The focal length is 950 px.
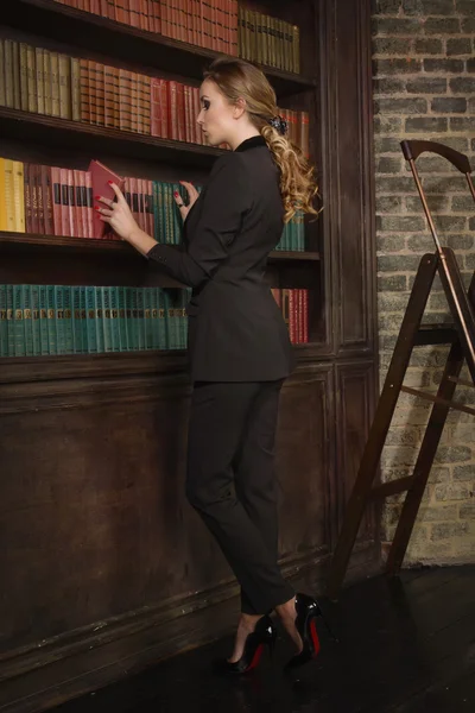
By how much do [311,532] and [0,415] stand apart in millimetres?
1506

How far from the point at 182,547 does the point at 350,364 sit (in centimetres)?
112

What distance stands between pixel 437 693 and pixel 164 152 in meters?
1.93

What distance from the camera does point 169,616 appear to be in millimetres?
3014

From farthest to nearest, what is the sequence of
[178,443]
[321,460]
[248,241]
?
[321,460] → [178,443] → [248,241]

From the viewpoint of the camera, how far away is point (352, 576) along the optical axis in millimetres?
3783

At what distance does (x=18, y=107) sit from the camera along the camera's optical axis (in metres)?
2.76

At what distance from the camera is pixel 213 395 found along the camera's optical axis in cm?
257

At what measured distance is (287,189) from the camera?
267 centimetres

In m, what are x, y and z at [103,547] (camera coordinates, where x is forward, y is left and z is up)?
(2.84, 0.40, -0.57)

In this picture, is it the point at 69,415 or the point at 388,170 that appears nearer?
the point at 69,415

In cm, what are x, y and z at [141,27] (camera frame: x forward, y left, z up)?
(309, 31, 107)

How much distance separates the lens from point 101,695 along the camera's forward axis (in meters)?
2.66

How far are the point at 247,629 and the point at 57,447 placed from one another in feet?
2.49

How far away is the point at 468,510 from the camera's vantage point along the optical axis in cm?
399

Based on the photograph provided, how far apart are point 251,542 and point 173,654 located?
24.1 inches

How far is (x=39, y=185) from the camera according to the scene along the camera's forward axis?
2.84 meters

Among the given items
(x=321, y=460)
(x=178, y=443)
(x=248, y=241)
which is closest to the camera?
(x=248, y=241)

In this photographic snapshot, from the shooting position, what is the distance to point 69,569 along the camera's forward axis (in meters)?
2.74

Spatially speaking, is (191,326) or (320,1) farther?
(320,1)

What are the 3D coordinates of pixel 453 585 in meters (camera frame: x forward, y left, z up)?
(3.65, -0.83, -0.88)

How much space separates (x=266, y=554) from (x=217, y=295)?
2.40 feet
